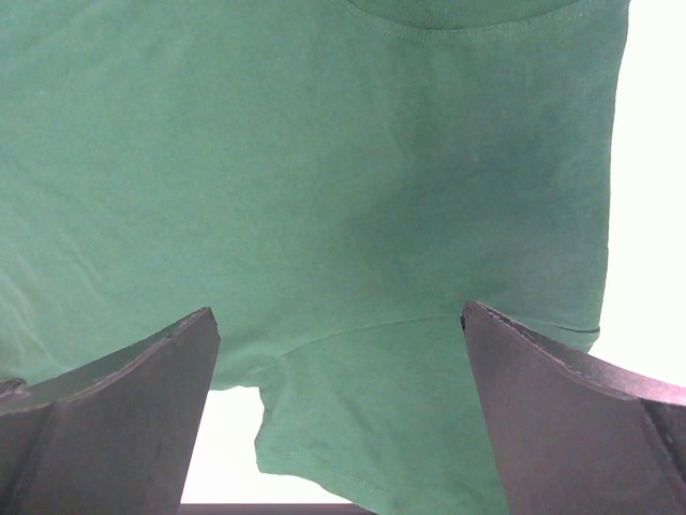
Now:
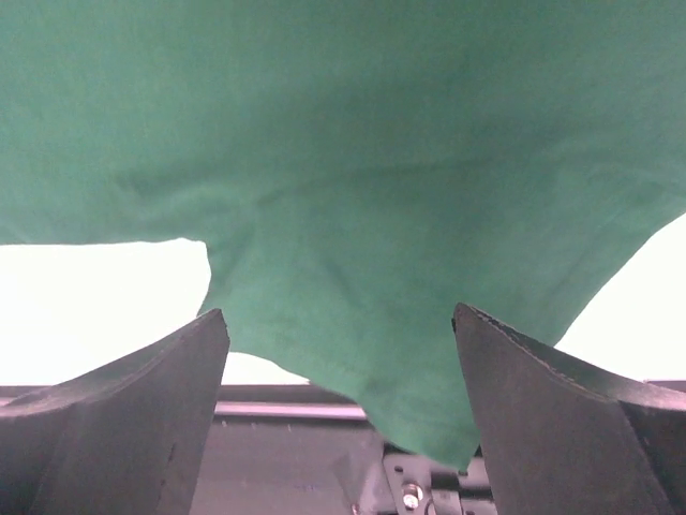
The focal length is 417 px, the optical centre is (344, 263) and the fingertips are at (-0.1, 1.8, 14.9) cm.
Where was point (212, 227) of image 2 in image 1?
[259, 376]
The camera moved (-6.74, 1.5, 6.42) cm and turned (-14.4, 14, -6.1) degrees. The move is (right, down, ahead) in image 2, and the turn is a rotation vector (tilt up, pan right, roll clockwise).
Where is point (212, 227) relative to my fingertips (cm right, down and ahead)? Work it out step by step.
Match in image 1: (259, 376)
Lens distortion: small
With the camera's turn undone = (259, 376) rotated by (14.4, -14, 6.1) degrees = (143, 257)
Parallax in x = 143 - 212 = -69 px
Pixels from centre = 143 - 344 = -201 px
Depth = (focal length * move right - pixels from centre * move ahead) / parallax = (417 * (-6.74) - (-201) * 6.42) / (-69) = (-2810.58 - (-1290.42)) / (-69) = -1520.16 / (-69) = 22.0 cm
Right of the camera = (x - centre x) * depth / focal length = (212 - 344) * 22.0 / 417 = -7.0 cm
Down from the camera = (y - centre y) * depth / focal length = (227 - 263) * 22.0 / 417 = -1.9 cm
From the fingertips = (right, down, depth) - fingertips = (-7.0, -1.9, 22.0) - (-0.1, 1.8, 14.9) = (-6.9, -3.7, 7.1) cm
Between the fingers? no
